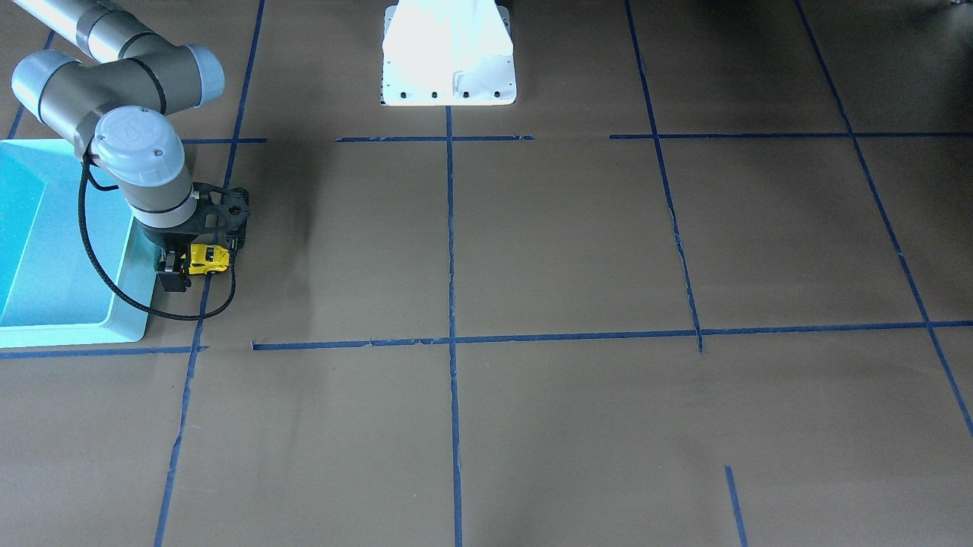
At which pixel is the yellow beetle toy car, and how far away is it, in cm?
(205, 258), 84.0 cm
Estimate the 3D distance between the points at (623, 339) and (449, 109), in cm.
54.8
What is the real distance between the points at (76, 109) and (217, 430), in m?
0.45
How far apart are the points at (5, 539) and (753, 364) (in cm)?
109.7
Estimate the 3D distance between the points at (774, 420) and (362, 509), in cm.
62.8
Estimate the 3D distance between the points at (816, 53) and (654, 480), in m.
0.98
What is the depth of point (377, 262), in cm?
88.3
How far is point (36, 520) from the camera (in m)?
0.70
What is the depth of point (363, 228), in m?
0.91
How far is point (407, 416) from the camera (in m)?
0.78
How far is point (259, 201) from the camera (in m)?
0.92
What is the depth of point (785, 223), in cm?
95.2
